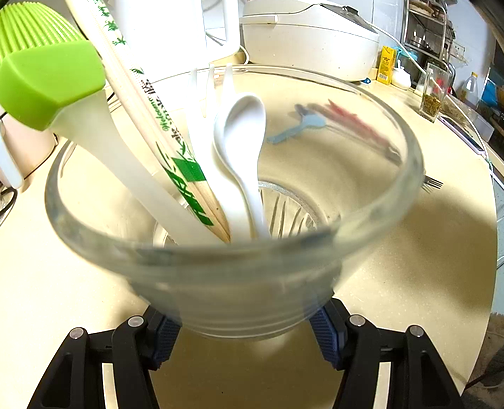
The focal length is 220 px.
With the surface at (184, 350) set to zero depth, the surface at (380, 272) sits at 3.0 cm.
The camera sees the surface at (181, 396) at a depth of 7.6 cm.
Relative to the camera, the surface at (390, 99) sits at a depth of 40.0 cm.
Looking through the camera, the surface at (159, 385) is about 7.9 cm away.
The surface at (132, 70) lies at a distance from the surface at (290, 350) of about 14.2 cm.
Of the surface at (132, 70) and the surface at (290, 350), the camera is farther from the surface at (290, 350).
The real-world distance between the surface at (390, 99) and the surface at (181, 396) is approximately 61.3 cm.
